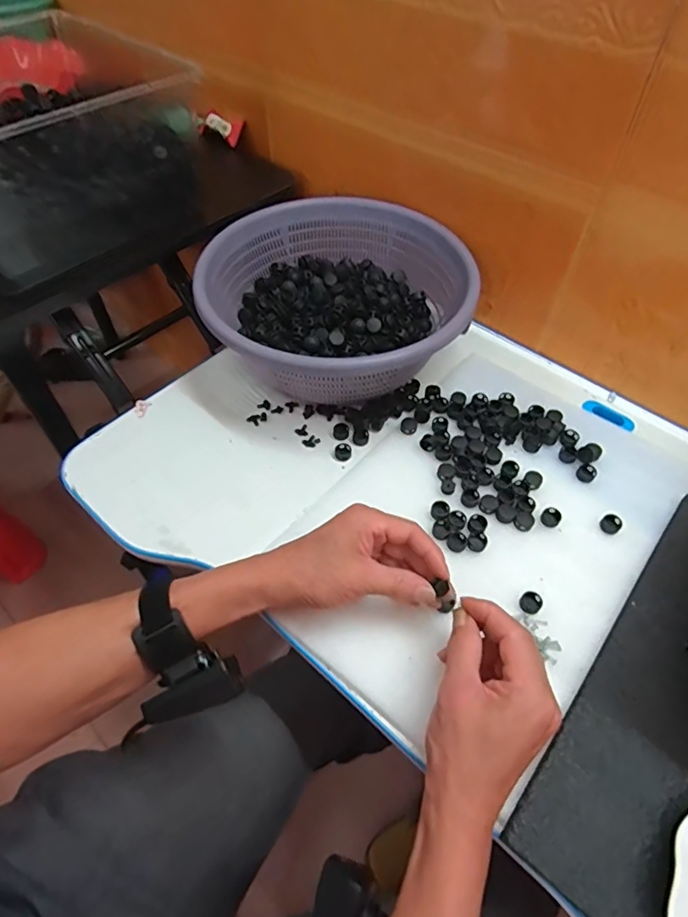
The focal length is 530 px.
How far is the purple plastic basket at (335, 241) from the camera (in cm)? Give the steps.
Edge pixels: (193, 296), (480, 296)
Actual size ≈ 32.3 cm
Size in the image = 480 − 193 = 287 px
Depth = focal length × actual size / size in the image = 530 × 32.3 / 287 = 59.6 cm
